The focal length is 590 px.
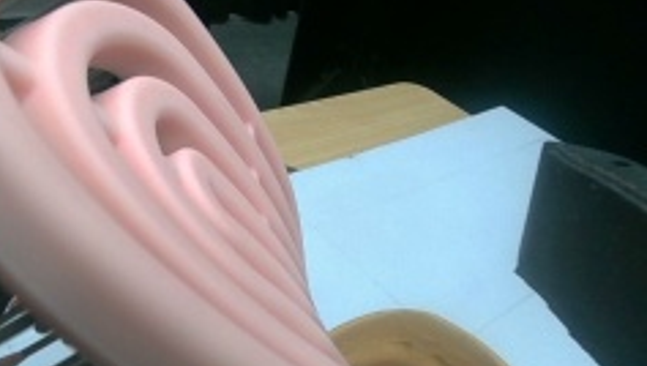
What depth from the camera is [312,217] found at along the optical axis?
36.0 centimetres

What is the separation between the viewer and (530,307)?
348 mm

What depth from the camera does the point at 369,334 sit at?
7.80 inches

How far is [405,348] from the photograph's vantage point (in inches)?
8.06

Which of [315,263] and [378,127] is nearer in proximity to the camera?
[315,263]

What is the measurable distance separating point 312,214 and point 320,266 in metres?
0.04

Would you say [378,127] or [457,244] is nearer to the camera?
[457,244]

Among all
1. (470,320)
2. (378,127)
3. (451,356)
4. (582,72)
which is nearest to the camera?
(451,356)

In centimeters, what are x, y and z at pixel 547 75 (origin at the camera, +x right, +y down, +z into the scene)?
(38.7, -18.8, 111.1)

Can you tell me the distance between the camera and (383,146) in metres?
0.46

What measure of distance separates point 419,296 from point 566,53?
2.868ft

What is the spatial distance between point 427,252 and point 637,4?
80.8 centimetres

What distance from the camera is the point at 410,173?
43.1cm

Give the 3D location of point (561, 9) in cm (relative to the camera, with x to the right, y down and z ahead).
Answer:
(39.6, -29.2, 107.7)

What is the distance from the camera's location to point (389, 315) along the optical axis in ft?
0.66

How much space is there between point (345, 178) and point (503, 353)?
0.15 meters

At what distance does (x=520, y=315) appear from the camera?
33.9 centimetres
